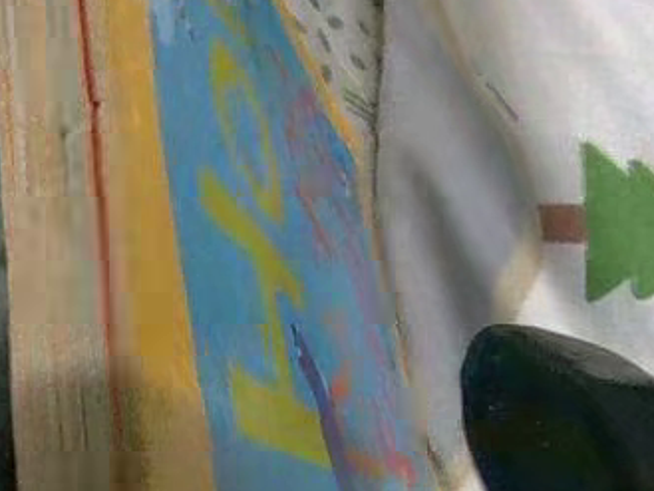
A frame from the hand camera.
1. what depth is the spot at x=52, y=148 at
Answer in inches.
approx. 2.9 in
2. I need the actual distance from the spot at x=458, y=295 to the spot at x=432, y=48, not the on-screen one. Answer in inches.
approx. 3.7 in
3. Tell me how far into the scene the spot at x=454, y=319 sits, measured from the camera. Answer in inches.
approx. 9.7 in
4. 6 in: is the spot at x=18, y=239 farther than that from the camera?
no
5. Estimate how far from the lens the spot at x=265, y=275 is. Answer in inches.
approx. 4.7 in
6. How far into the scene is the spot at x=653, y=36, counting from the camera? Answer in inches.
approx. 9.2 in
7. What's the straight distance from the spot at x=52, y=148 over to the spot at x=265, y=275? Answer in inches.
approx. 1.9 in
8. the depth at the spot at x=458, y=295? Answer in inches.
approx. 9.9 in
